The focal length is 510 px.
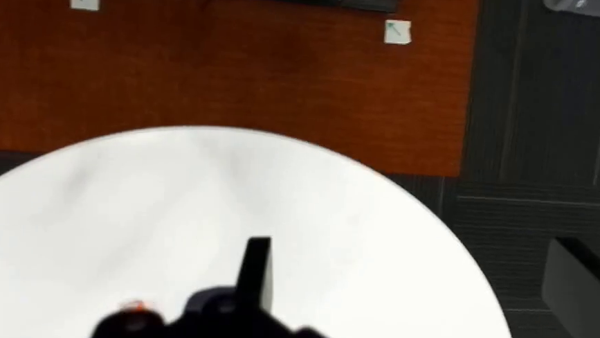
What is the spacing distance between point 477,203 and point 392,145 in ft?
0.959

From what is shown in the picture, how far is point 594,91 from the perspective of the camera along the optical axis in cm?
133.9

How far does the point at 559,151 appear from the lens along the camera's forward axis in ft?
4.405

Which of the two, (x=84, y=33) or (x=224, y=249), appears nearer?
(x=224, y=249)

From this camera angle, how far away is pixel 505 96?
129.7 centimetres

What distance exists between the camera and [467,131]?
1294 millimetres

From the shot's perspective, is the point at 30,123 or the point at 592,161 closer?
the point at 30,123

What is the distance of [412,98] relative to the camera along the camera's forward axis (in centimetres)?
123.6

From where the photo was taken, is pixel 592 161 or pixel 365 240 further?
pixel 592 161

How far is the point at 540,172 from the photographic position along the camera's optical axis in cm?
134.2

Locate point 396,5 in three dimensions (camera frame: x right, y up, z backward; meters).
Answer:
(0.221, 0.374, -1.183)

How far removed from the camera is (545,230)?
53.73 inches

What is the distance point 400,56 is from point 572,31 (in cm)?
47.6

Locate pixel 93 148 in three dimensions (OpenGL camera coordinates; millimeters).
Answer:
(-154, 15, -383)

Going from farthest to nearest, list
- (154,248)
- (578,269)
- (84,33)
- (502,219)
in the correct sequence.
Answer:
(502,219), (84,33), (154,248), (578,269)

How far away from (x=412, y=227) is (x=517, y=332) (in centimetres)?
114.5

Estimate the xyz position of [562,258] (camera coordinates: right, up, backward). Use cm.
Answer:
(7.7, -2.6, -14.5)

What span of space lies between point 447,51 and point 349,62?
244 mm

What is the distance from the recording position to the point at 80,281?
0.404 metres

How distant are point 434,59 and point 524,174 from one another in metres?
0.401

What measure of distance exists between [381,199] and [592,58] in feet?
3.848

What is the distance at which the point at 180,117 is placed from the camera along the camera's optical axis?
1.163 meters

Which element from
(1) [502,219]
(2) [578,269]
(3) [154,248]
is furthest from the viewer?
(1) [502,219]
